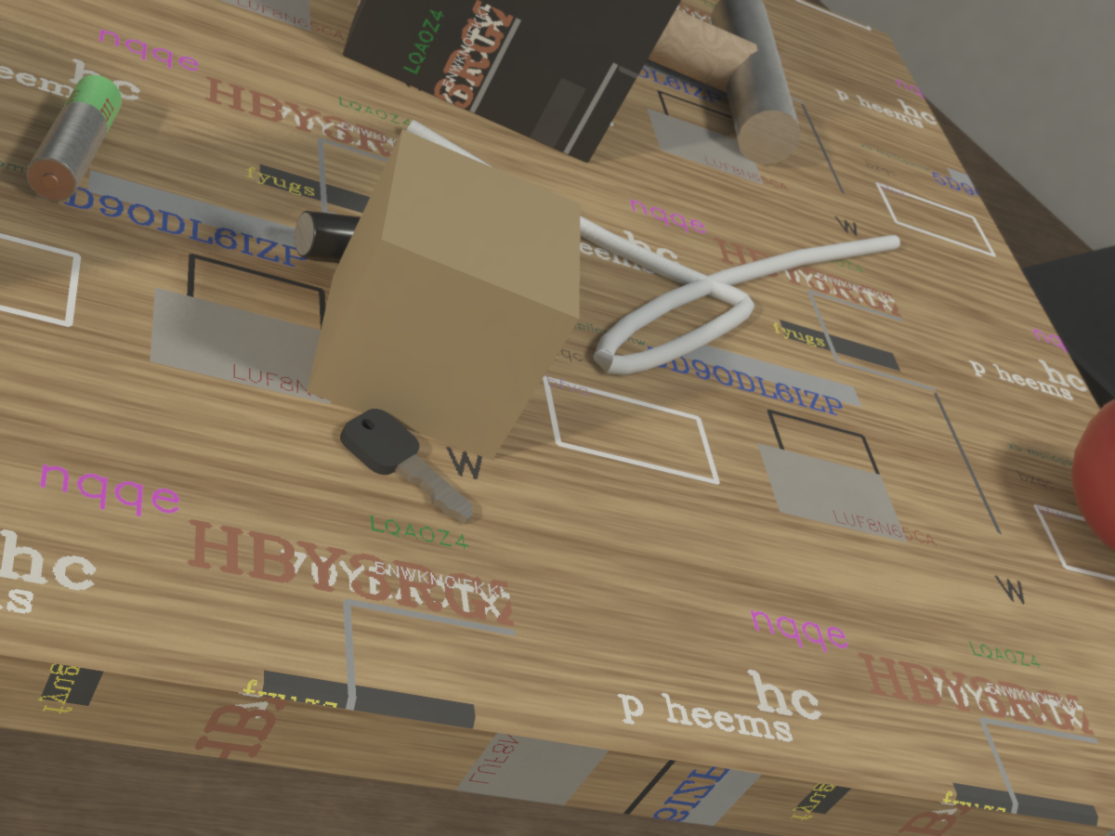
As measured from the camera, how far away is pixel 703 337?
531 millimetres

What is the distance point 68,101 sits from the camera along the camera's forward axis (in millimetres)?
454

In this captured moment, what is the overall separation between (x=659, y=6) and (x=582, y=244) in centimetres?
9.0

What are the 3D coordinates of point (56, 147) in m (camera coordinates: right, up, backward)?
(-0.141, 0.076, -0.431)

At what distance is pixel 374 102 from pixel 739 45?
0.200m

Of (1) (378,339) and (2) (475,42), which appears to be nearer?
(1) (378,339)

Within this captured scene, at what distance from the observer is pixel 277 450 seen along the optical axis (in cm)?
40.6

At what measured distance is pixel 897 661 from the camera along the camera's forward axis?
0.461 m

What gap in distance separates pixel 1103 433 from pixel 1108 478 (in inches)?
0.69

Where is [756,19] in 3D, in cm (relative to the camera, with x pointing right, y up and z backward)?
(9.2, 18.4, -70.8)

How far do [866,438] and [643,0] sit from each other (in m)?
0.176

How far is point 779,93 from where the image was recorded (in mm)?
658

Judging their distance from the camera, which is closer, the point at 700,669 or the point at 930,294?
the point at 700,669

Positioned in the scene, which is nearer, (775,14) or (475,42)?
(475,42)

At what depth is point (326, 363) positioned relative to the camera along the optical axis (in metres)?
0.421

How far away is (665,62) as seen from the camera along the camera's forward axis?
67.9 cm

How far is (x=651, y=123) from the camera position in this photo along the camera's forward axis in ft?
2.114
